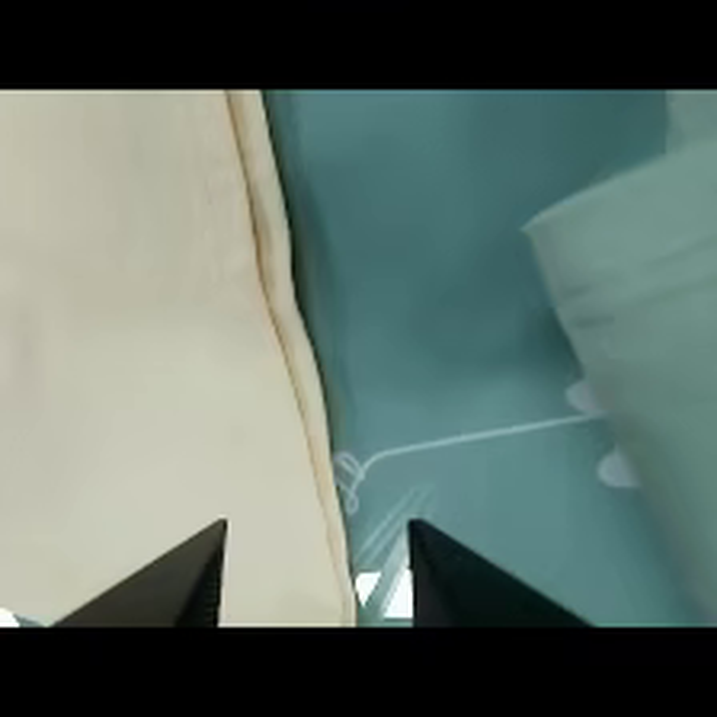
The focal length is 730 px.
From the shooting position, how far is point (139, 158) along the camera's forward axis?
23.2cm

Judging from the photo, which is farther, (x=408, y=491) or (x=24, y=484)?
(x=24, y=484)

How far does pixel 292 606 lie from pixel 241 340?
109mm

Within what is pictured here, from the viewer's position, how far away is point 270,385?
243 millimetres

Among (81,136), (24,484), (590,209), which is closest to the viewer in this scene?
(590,209)

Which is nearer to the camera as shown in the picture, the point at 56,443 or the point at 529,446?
the point at 529,446

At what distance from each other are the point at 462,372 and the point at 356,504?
2.49 inches

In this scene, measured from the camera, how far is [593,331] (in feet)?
0.598

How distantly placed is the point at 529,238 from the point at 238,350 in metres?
0.102

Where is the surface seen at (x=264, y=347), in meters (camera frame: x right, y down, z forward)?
(-0.015, -0.017, 0.238)

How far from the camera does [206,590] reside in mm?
172

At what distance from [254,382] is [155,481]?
0.244 ft

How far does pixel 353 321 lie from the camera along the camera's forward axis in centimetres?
21.8

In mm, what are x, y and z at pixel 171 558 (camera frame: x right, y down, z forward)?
(-32, 36, 165)

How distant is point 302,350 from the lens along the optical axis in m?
0.231

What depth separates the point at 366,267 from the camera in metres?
0.209

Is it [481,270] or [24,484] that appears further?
[24,484]

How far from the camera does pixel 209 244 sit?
23.2 centimetres

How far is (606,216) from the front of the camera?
0.169m

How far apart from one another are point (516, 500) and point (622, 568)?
0.110 feet

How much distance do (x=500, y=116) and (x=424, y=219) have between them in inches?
1.25

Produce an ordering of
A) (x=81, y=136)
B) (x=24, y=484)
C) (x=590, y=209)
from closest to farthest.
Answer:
1. (x=590, y=209)
2. (x=81, y=136)
3. (x=24, y=484)

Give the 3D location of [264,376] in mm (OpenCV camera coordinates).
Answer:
(-16, -7, 243)
